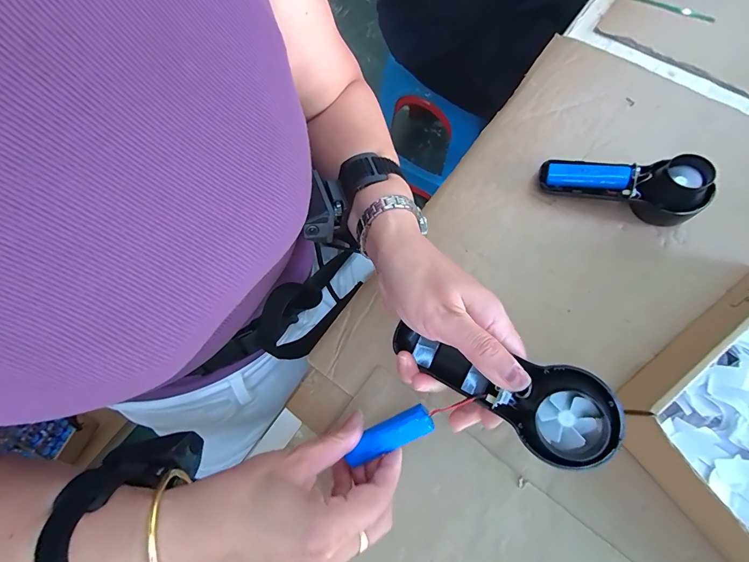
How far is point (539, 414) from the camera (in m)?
0.23
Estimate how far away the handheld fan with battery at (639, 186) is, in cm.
36.7
